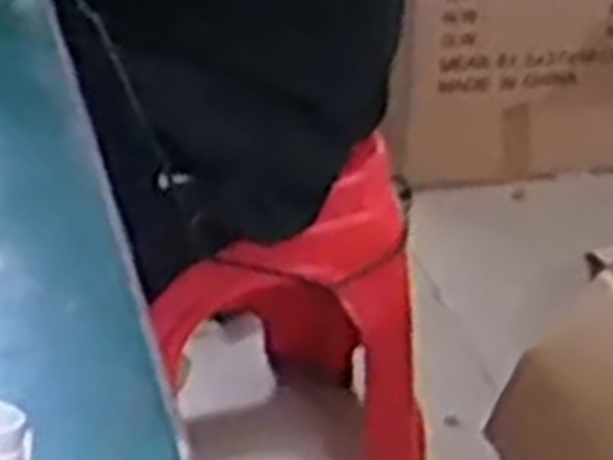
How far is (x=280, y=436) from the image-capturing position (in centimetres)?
152.4

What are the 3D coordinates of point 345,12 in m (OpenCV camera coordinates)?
(0.032, -0.181, 1.189)

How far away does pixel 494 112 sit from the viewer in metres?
1.93

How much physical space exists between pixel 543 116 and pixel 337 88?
76.0 centimetres

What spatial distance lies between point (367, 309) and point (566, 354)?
212mm

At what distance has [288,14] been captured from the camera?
115.8cm

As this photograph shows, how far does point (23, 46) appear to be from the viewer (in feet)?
2.55

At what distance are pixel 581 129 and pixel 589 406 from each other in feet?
2.97

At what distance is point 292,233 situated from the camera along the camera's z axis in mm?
1204

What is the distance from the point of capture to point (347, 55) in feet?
3.98

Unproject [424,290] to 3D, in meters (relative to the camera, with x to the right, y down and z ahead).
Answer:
(0.158, 0.080, 1.920)

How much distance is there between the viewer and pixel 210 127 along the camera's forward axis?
1.06 metres

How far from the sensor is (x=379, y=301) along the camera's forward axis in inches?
49.63

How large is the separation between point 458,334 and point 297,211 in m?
0.48

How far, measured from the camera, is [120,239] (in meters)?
0.64

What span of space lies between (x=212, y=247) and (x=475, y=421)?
65.0 centimetres

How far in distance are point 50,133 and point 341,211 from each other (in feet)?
1.91

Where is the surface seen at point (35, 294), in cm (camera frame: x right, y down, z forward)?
(-11.3, 2.7, 60.6)
